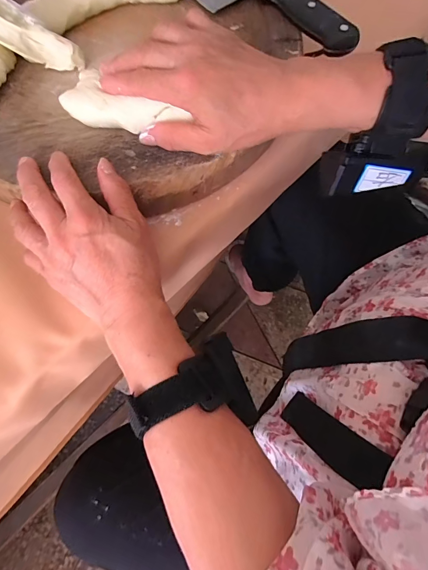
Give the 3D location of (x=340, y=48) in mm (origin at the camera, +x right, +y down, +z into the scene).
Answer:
(109, -207, 302)

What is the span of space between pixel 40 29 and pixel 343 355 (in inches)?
14.76

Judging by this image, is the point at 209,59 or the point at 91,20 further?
the point at 91,20

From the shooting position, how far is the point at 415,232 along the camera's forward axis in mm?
437

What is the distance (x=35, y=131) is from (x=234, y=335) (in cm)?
78.5

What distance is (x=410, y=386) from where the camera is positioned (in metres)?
0.239

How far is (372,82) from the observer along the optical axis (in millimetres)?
232

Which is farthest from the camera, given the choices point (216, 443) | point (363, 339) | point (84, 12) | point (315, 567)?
point (84, 12)

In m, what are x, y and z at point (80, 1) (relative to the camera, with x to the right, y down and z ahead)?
(-0.127, -0.269, 0.309)

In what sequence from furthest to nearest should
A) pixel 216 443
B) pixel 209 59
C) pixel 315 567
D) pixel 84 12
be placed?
pixel 84 12 → pixel 209 59 → pixel 216 443 → pixel 315 567

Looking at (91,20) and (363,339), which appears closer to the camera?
(363,339)

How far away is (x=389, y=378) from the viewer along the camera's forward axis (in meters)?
0.242

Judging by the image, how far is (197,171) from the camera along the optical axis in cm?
27.2

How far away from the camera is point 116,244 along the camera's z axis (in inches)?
9.10

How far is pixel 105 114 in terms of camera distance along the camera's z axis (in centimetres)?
26.2

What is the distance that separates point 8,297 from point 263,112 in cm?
23.7

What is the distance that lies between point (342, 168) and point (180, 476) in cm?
24.4

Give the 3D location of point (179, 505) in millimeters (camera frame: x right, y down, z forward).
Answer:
(-20, 123, 194)

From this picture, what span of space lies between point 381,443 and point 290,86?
0.247 meters

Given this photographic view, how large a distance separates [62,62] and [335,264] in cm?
40.1

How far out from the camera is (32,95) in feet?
0.959

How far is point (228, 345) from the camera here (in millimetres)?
287

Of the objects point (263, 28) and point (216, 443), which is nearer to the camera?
point (216, 443)
